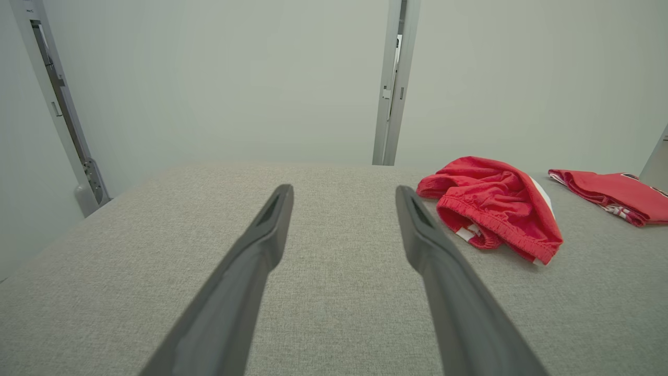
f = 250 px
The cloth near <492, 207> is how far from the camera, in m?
0.304 metres

